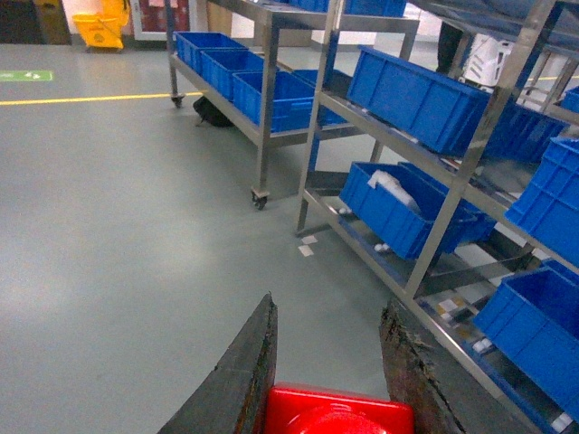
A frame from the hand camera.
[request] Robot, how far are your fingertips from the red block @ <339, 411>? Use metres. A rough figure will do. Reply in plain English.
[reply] The separation between the fingertips and the red block @ <339, 411> measures 0.03 meters.
